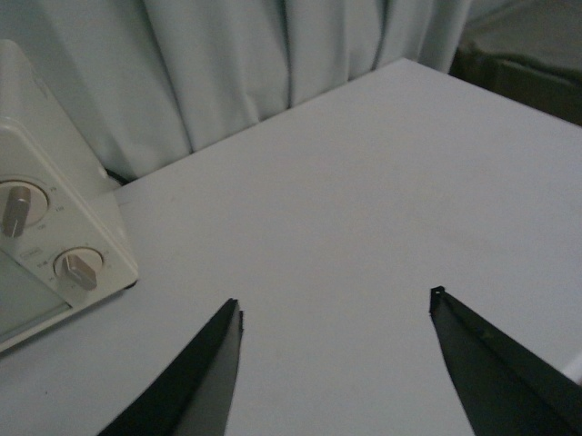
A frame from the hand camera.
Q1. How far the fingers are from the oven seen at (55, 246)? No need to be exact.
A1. 26 cm.

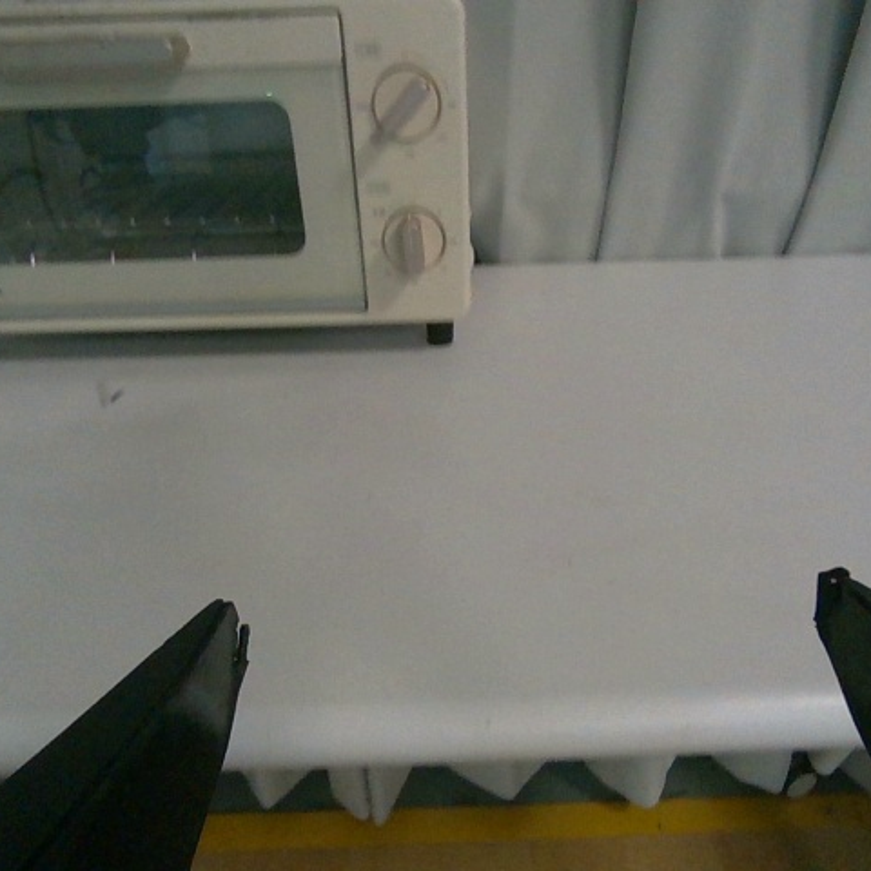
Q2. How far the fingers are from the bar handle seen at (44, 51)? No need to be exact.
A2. 45 cm.

